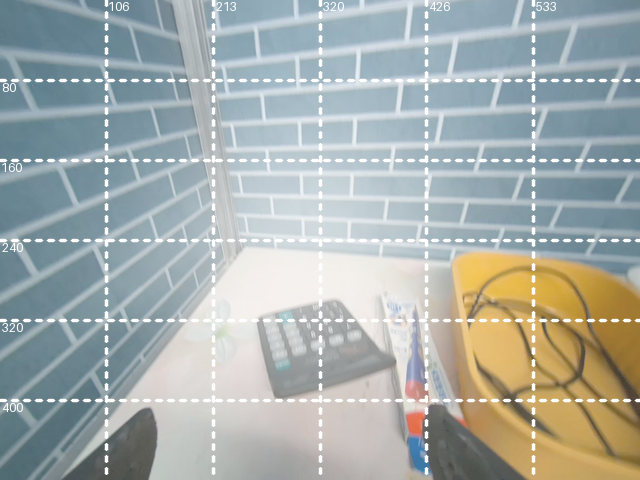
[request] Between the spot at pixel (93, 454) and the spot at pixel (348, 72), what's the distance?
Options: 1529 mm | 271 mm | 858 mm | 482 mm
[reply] 482 mm
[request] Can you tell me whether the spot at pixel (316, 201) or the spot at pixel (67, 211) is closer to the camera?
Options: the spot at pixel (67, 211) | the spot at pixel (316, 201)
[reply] the spot at pixel (67, 211)
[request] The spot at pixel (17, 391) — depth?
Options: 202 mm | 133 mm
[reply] 202 mm
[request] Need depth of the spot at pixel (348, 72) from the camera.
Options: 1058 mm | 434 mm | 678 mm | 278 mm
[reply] 434 mm
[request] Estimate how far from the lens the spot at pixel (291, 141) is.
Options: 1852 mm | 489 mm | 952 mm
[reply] 489 mm
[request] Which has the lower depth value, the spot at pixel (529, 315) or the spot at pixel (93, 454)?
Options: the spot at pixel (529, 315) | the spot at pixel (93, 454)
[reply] the spot at pixel (93, 454)
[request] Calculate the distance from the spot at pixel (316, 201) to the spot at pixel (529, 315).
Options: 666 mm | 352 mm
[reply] 352 mm
